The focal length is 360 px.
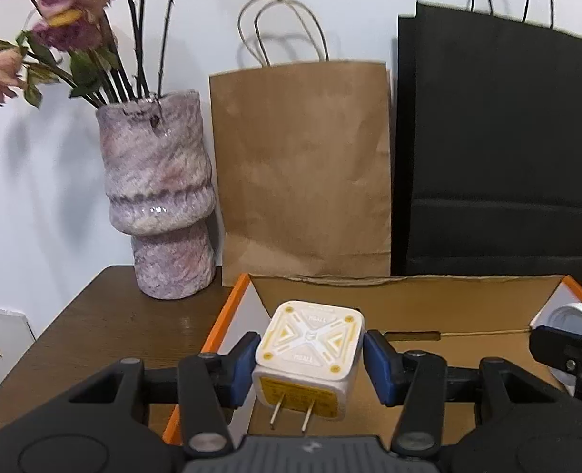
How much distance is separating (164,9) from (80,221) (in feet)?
1.212

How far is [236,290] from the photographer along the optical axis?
0.305m

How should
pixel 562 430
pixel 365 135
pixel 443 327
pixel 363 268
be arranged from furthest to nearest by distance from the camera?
pixel 363 268
pixel 365 135
pixel 443 327
pixel 562 430

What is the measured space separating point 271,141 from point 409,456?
14.80 inches

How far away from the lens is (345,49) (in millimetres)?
394

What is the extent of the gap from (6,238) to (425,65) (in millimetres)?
807

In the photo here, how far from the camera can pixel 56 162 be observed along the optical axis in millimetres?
501

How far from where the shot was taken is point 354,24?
380 millimetres

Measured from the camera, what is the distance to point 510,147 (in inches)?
12.17

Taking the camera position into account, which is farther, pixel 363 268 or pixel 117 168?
pixel 363 268

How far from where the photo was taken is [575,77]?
0.262 metres

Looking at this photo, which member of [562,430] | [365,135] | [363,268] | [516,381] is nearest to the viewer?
[562,430]

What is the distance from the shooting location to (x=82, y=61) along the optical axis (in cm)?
31.5

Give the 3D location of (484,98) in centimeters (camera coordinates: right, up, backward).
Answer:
(19.0, 14.0, -29.7)

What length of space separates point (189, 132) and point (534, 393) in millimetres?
381

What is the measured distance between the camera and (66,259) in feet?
1.889

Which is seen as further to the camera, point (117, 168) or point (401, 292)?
point (117, 168)

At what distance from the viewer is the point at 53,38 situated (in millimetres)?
226

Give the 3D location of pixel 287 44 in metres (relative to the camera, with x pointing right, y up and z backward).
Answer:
(-0.008, 0.241, -0.400)

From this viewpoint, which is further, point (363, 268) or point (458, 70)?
point (363, 268)

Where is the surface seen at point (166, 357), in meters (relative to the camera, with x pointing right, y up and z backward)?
(-0.128, -0.122, -0.332)

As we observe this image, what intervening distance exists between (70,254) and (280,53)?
1.642ft

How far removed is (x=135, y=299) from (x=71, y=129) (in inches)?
11.76
